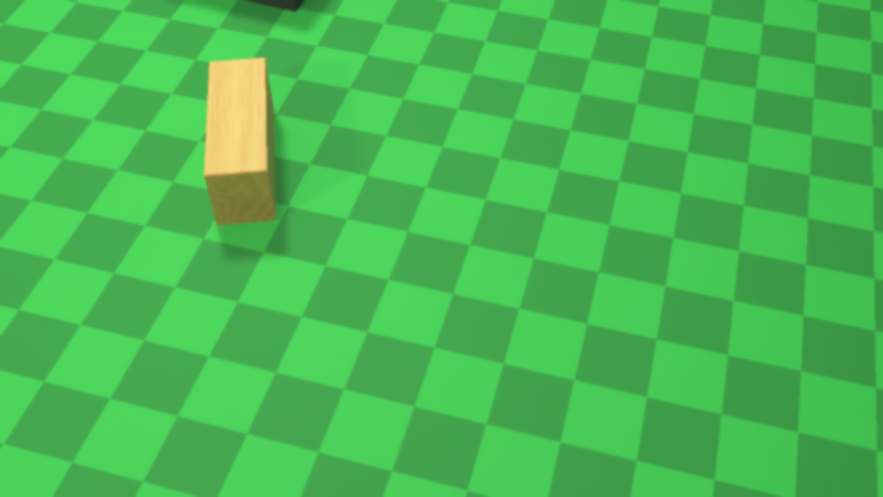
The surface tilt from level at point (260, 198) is 90 deg.
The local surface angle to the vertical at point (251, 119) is 90 deg.
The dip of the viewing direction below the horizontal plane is 49 deg.
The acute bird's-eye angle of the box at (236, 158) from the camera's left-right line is 83 deg.
